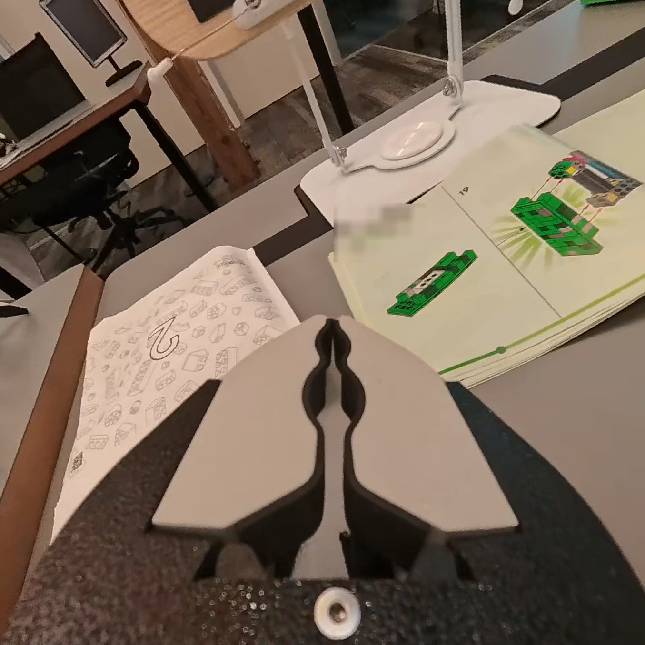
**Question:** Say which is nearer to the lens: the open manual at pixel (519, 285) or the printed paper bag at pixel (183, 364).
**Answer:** the open manual

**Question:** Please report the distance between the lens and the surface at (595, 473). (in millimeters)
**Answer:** around 151 mm

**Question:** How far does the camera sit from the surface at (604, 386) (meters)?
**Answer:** around 0.172 m

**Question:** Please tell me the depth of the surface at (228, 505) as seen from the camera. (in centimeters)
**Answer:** around 6.5 cm

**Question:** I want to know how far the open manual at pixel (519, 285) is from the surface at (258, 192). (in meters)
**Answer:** around 0.361 m

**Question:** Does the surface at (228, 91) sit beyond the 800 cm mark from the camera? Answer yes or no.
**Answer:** no

